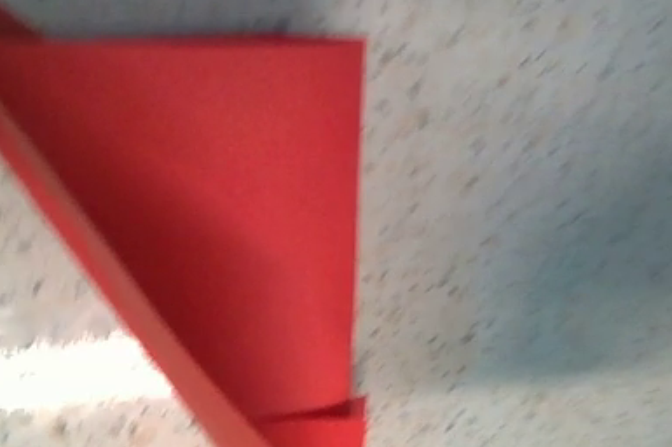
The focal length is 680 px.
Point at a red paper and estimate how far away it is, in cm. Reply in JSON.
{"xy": [189, 165], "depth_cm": 14.1}
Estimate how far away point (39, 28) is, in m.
0.13
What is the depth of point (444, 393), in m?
0.23
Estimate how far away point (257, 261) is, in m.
0.16
